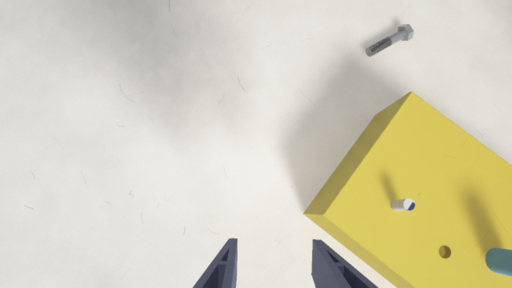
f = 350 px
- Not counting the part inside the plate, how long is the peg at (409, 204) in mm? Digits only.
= 13
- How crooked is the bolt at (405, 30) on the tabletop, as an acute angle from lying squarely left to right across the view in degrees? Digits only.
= 30
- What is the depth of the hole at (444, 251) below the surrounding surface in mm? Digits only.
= 5
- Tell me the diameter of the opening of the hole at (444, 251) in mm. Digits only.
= 6
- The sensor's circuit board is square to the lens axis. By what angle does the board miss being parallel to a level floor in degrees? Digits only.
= 11
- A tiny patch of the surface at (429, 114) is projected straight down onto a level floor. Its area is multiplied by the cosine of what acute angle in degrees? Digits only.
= 0
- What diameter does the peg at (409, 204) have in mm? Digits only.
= 5
